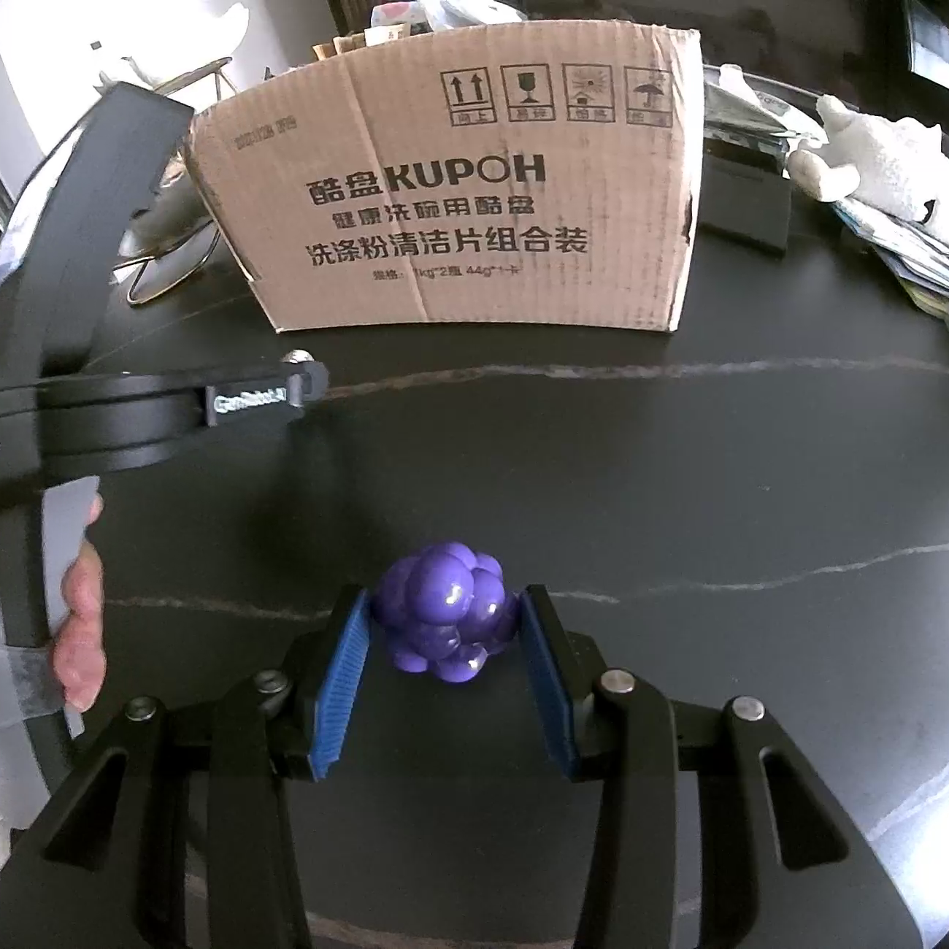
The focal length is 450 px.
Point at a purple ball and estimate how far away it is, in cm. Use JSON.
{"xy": [438, 581], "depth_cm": 9.8}
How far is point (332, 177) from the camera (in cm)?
16.0
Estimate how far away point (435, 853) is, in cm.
10.4
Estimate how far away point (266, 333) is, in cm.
27.0
